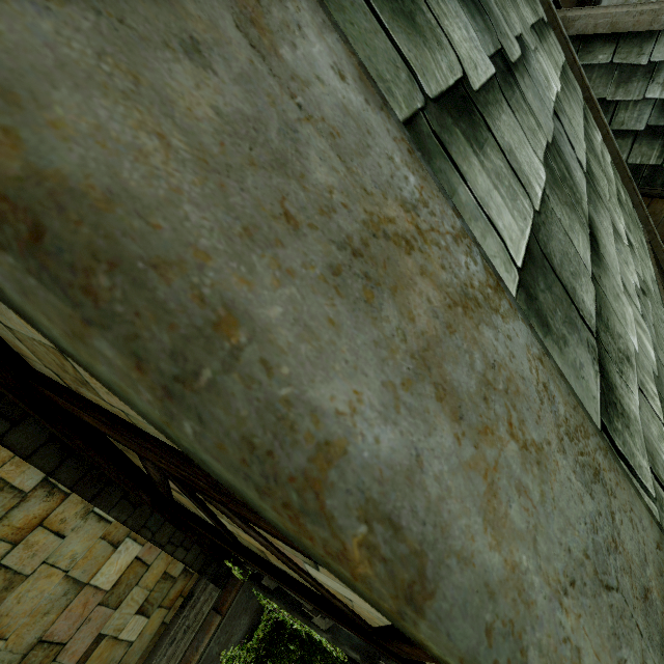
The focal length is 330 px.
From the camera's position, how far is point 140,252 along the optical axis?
334mm

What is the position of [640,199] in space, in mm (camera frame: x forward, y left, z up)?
(7324, -6809, 2918)

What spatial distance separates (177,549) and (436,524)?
5.43m

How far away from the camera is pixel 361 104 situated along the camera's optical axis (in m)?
0.69

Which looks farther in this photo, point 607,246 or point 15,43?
point 607,246

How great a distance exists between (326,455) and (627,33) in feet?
38.5

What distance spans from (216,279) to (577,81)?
9.39 metres

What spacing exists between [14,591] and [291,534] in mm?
4252

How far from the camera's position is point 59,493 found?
3.10 meters

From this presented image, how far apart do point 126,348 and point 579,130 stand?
6193 millimetres

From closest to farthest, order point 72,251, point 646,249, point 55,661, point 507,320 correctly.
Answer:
1. point 72,251
2. point 507,320
3. point 55,661
4. point 646,249

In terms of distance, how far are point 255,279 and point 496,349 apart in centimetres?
62

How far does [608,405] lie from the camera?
179 centimetres

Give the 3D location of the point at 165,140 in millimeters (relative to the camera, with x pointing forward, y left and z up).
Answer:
(385, 193, 222)

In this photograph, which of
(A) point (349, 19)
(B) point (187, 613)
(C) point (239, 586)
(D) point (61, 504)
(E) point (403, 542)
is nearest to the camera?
(E) point (403, 542)

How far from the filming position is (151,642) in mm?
4590

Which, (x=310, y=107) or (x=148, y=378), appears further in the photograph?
(x=310, y=107)

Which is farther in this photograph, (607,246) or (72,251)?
(607,246)

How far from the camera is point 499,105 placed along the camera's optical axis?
2047 mm

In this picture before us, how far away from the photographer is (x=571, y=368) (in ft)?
5.05

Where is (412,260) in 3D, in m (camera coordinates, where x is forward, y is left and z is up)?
(0.65, -0.16, 0.14)

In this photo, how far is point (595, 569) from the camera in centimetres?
80

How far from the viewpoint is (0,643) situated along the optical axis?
293 cm
